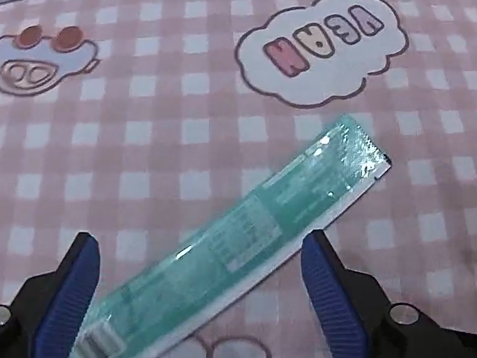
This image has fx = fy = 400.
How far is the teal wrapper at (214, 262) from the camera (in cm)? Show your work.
Real size ≈ 2.9 cm
Opposite edges: (193, 233), (241, 297)
Apparent size = √((241 - 193)² + (297 - 233)²) = 80 px
Distance = focal length × real size / apparent size = 400 × 2.9 / 80 = 14.5 cm
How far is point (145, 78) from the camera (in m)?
0.183
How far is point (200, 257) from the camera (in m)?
0.138
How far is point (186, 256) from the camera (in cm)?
13.8
